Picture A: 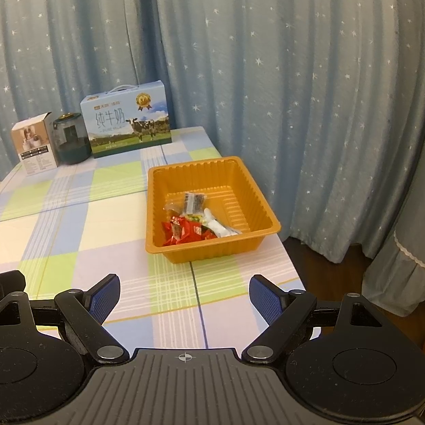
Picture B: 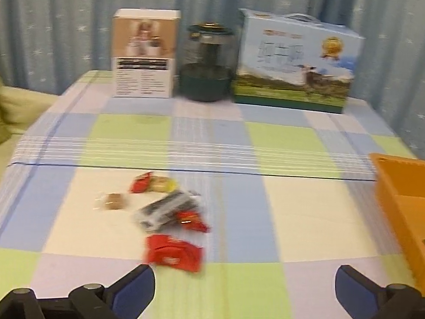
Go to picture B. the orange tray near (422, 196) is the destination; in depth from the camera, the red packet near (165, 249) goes farther
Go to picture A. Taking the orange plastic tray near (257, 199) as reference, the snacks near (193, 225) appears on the left side in the photo.
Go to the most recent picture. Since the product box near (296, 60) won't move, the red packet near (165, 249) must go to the right in the image to meet it.
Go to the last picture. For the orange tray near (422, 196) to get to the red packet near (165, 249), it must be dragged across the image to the left.
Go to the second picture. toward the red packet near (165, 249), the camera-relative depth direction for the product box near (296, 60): closer
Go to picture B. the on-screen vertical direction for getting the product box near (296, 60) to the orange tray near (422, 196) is down
